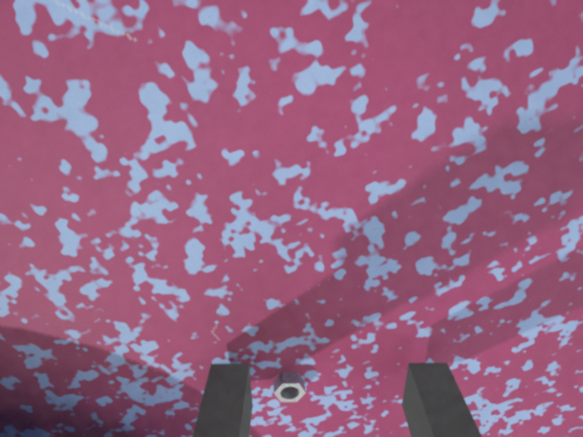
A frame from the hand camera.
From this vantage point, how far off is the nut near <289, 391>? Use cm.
Roughly 13.5 cm from the viewpoint.
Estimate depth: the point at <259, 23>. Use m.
0.082 m from the camera.
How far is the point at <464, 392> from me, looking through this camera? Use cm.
Approximately 14.5 cm.
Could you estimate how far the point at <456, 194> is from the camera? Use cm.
10.4 cm or so.
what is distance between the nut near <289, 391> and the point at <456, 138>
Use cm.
Around 10.1 cm, point to point.
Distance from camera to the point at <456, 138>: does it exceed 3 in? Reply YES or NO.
YES
